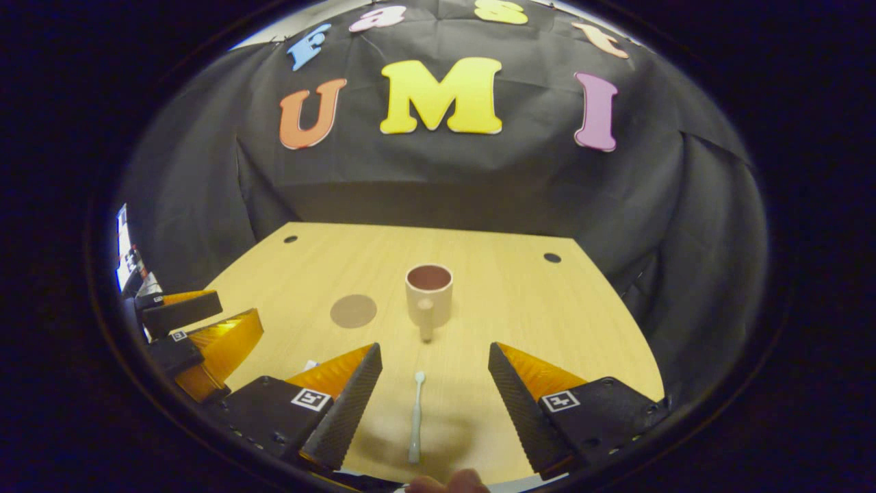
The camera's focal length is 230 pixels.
the toothbrush at (x=415, y=415) depth (cm) = 22.7
the coaster at (x=354, y=310) depth (cm) = 40.2
the cup at (x=428, y=292) depth (cm) = 31.2
the cup at (x=428, y=292) grasp width (cm) = 6.6
direct distance the cup at (x=428, y=292)–the toothbrush at (x=415, y=415) (cm) = 19.5
